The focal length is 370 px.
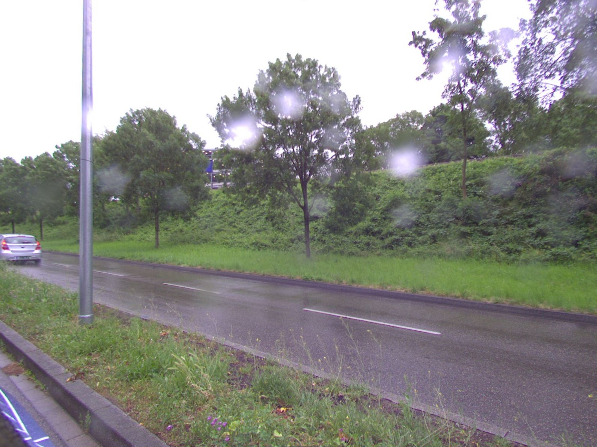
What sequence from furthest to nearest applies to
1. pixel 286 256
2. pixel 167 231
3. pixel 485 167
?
pixel 167 231 → pixel 485 167 → pixel 286 256

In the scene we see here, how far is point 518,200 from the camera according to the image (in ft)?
59.5

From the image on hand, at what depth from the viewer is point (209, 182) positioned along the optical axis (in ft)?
89.7

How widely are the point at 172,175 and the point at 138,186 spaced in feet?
7.84

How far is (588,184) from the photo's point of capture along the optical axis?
654 inches

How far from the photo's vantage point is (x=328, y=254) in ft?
64.5

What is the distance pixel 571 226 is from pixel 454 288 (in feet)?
28.4

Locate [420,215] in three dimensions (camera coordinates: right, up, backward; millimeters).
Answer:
(6728, 449, -20392)

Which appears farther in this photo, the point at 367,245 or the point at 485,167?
the point at 485,167

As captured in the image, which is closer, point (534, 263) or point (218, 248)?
point (534, 263)

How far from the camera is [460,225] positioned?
17.9 metres

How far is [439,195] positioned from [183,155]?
1752 centimetres

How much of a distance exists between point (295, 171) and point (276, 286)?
5.57 meters

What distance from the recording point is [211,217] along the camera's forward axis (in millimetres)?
34515

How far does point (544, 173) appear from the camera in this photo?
1902 cm

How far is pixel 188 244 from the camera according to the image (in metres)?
29.7

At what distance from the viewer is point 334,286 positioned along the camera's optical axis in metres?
11.2

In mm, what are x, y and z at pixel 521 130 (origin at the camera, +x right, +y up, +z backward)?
(9670, 3904, -15939)

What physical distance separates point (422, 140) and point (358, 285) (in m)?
9.60

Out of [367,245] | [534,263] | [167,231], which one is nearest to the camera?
[534,263]

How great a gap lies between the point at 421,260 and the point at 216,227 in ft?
69.0

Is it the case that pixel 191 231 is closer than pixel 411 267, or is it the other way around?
pixel 411 267

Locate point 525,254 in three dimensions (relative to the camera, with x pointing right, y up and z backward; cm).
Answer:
(852, -113, -1381)
